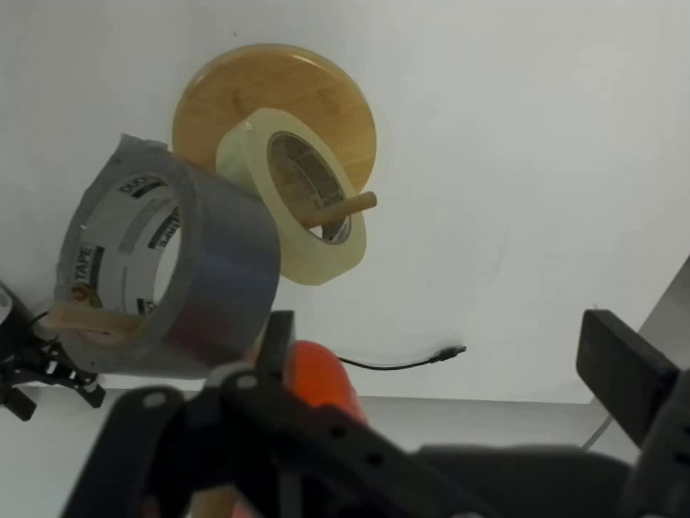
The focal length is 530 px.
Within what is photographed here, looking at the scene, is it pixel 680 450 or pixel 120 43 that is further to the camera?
pixel 120 43

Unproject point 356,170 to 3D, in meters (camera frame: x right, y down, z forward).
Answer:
(0.009, -0.072, 0.432)

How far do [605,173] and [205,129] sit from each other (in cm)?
33.4

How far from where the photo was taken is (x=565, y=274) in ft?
1.735

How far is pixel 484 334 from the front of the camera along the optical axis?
58.9cm

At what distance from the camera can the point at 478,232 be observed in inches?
19.37

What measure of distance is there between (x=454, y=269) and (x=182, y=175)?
1.164 ft

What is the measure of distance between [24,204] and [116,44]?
0.606 feet

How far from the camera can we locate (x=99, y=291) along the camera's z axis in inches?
10.14

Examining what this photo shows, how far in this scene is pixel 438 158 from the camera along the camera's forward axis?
442 millimetres

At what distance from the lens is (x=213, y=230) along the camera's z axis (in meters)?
0.212

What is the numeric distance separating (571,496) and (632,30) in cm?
39.3

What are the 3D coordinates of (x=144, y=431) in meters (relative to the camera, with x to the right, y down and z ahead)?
(-0.037, 0.032, 0.098)

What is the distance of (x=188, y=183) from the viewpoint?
21.4 centimetres

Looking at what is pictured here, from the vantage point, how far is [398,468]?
0.271 feet

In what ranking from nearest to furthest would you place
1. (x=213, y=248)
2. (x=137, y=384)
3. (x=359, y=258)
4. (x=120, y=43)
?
1. (x=213, y=248)
2. (x=359, y=258)
3. (x=120, y=43)
4. (x=137, y=384)

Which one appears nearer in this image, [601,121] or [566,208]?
[601,121]

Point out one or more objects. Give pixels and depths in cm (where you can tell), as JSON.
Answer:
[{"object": "wooden stand", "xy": [267, 73], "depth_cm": 37.7}, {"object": "orange cup", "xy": [318, 375]}, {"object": "grey masking tape", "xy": [235, 266], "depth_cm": 21.9}, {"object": "peg", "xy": [95, 319], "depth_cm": 22.8}, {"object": "cream roll", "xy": [317, 265], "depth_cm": 30.7}]
